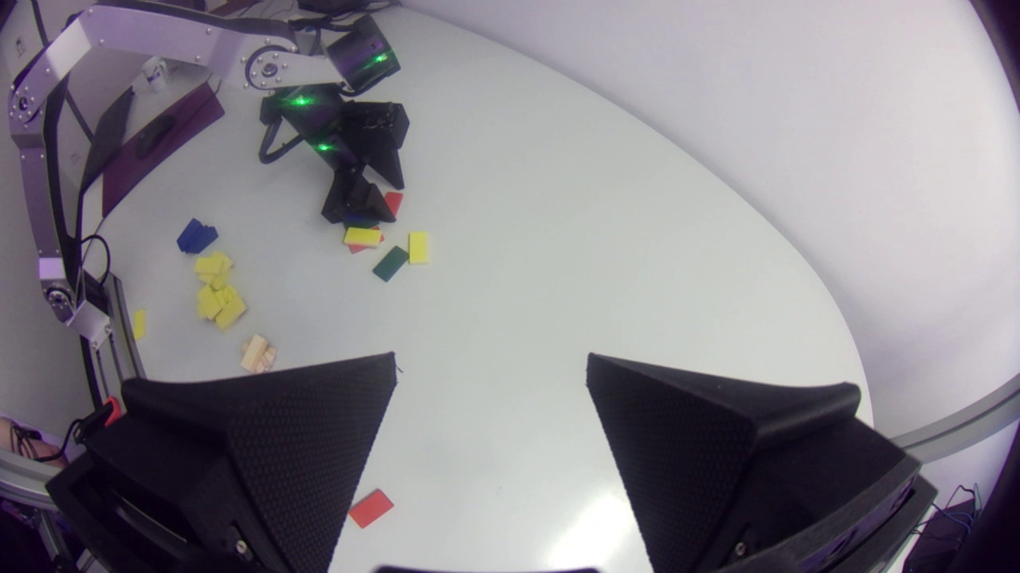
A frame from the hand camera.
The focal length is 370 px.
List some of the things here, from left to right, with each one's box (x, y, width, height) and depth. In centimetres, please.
1. wooden block: [194, 256, 29, 19]; 33.8 cm
2. yellow block: [197, 285, 27, 35]; 32.3 cm
3. yellow block: [215, 297, 31, 35]; 33.1 cm
4. wooden block: [241, 334, 27, 38]; 32.0 cm
5. yellow block: [343, 227, 39, 21]; 40.5 cm
6. red block: [349, 489, 45, 39]; 27.3 cm
7. wooden block: [373, 246, 35, 36]; 40.3 cm
8. yellow block: [408, 232, 21, 32]; 41.0 cm

